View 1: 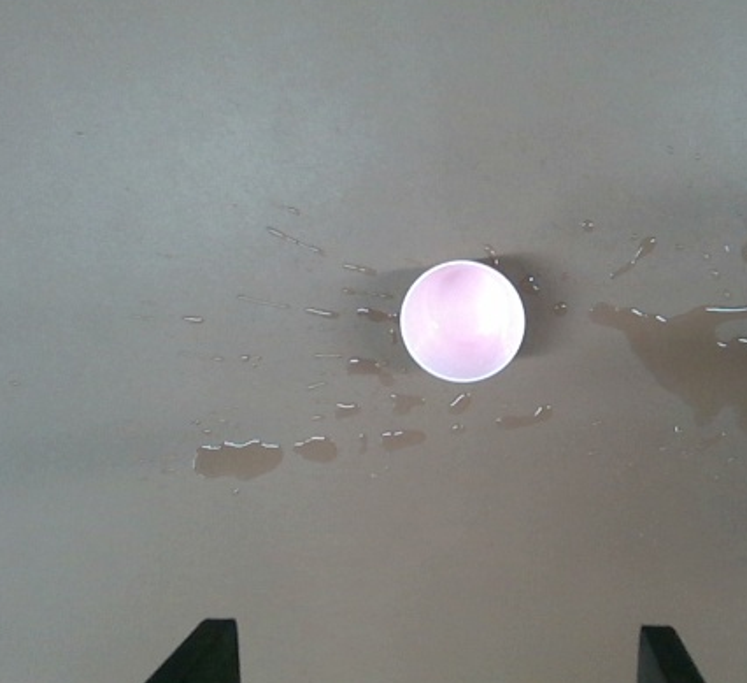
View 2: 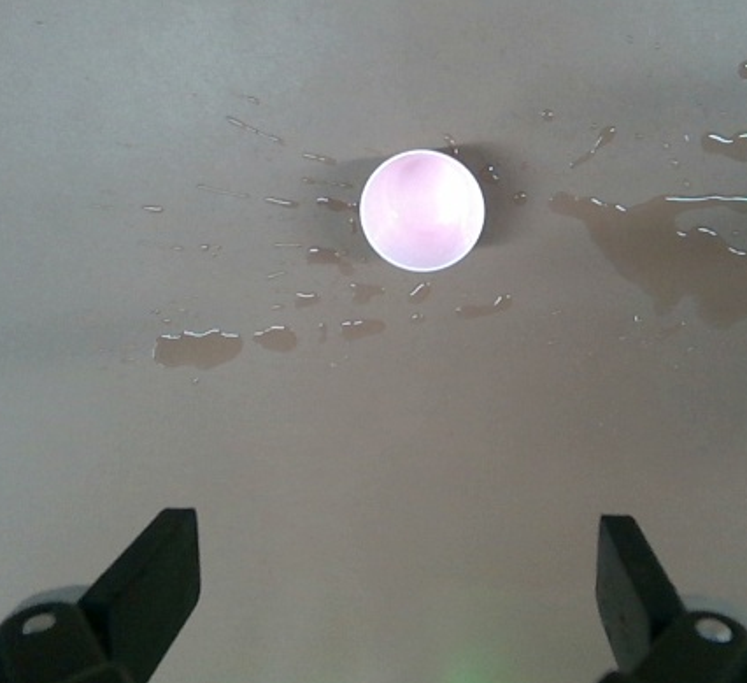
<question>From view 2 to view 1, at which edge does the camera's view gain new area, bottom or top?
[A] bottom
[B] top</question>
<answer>[B] top</answer>
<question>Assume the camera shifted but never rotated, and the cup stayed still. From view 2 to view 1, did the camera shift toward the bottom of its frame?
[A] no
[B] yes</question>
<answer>[A] no</answer>
